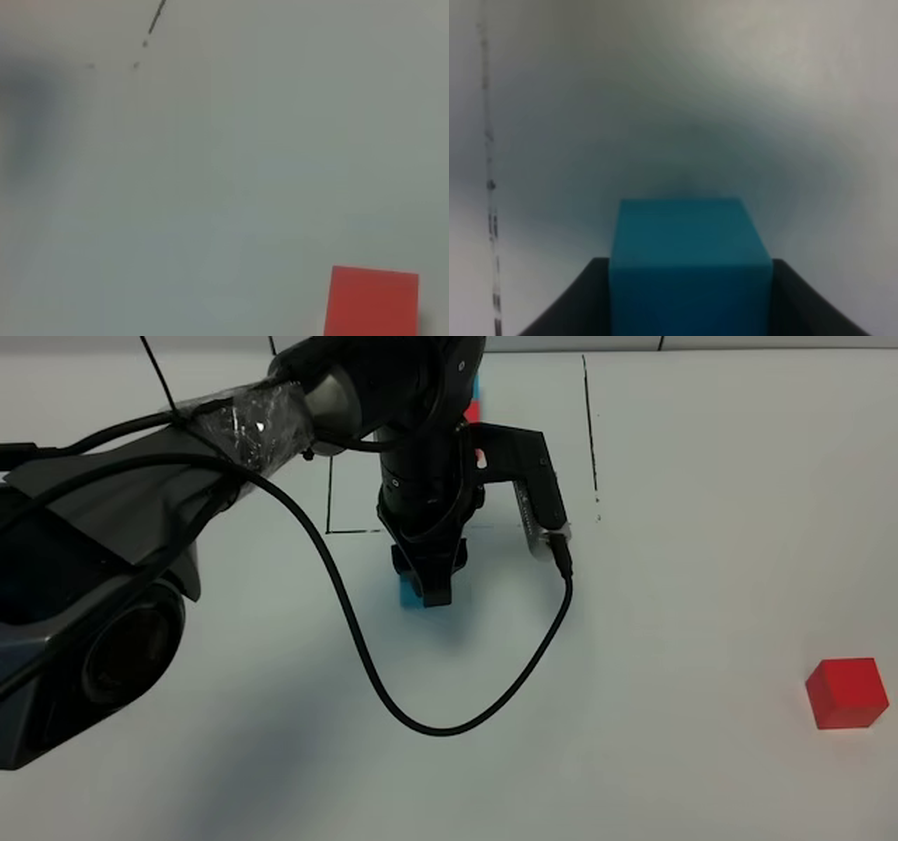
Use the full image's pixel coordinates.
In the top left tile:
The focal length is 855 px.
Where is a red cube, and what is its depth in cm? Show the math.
Location: (371, 328)
Opposite edges: (324, 322), (418, 333)
Span in pixels = √((418 − 324)² + (333 − 322)²) = 95 px
Physical span ≈ 4.1 cm
Depth = focal length × physical span / span in pixels = 855 × 4.1 / 95 = 36.9 cm
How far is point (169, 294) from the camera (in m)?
0.434
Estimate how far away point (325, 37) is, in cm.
56.9
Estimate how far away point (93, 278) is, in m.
0.441
